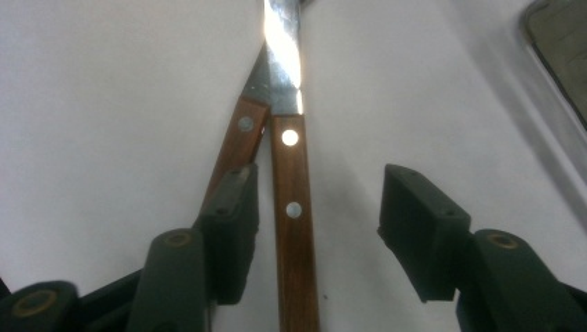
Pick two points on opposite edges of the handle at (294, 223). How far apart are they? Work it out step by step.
Actual span ≈ 1.4 cm
Opposite edges: (275, 224), (311, 223)
Apparent span = √((311 − 275)² + (224 − 223)²) = 36 px
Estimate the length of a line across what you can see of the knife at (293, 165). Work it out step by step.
Actual span ≈ 1.3 cm
Opposite edges: (273, 167), (308, 165)
Apparent span = √((308 − 273)² + (167 − 165)²) = 35 px
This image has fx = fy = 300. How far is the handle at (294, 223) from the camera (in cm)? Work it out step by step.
Depth = focal length × actual span / apparent span = 300 × 1.4 / 36 = 11.7 cm
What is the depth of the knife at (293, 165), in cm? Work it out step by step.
Depth = focal length × actual span / apparent span = 300 × 1.3 / 35 = 11.1 cm
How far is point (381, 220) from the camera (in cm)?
10.1
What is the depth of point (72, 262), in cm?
12.6
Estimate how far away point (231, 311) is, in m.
0.128
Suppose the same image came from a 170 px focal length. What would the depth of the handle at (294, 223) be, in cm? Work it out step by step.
Depth = focal length × actual span / apparent span = 170 × 1.4 / 36 = 6.6 cm
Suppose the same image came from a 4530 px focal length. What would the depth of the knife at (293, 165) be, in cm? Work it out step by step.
Depth = focal length × actual span / apparent span = 4530 × 1.3 / 35 = 168.3 cm
